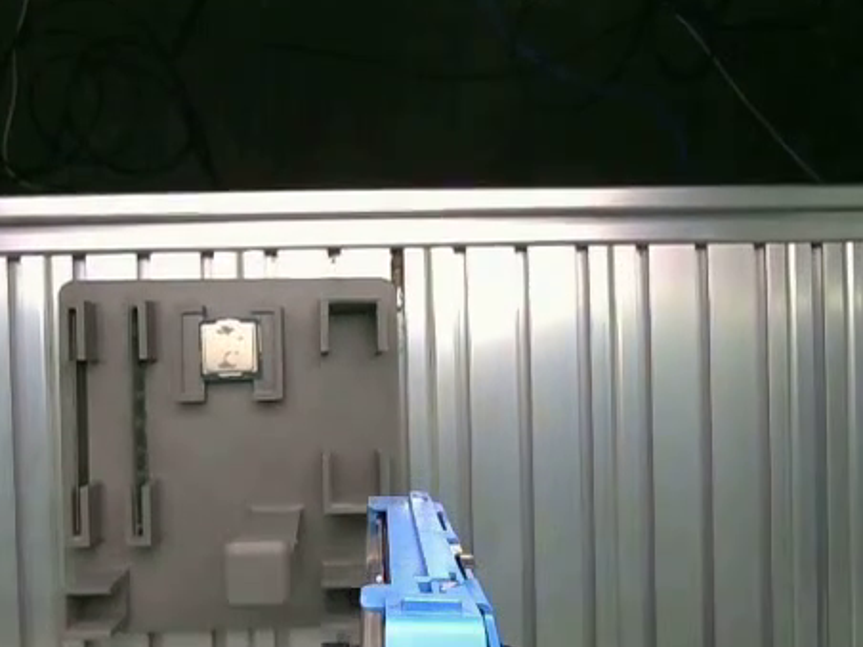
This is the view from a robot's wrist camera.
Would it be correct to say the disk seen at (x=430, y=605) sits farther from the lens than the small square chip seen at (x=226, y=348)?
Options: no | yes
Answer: no
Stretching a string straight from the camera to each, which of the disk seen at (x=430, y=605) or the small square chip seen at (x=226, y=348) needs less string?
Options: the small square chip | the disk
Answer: the disk
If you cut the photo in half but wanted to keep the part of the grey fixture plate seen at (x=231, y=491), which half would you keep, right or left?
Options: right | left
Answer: left
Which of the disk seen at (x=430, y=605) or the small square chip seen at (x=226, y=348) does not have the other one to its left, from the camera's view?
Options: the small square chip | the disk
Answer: the small square chip
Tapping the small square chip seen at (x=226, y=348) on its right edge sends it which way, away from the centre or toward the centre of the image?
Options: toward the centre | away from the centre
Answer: away from the centre
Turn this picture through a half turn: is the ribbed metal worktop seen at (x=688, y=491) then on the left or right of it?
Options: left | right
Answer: left
